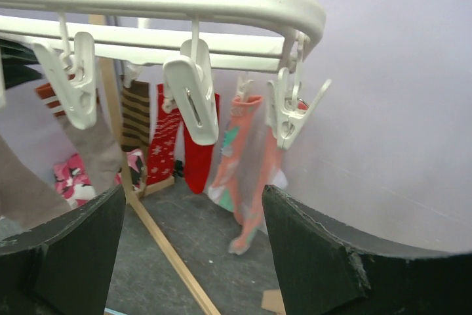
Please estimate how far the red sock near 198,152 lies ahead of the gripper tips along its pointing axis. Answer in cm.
About 30.1 centimetres.
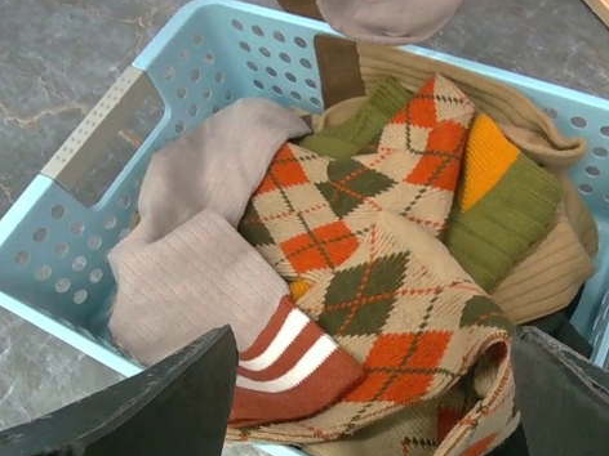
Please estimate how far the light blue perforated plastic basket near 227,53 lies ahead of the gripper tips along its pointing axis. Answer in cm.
About 25.3 centimetres.
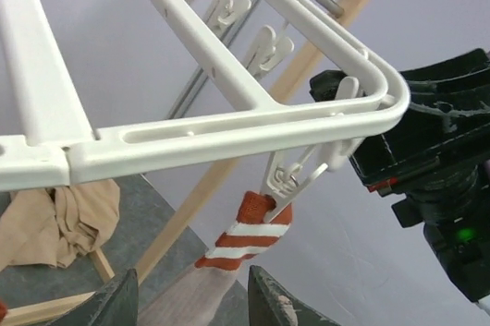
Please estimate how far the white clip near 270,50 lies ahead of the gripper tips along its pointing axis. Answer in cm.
About 21.0 centimetres.
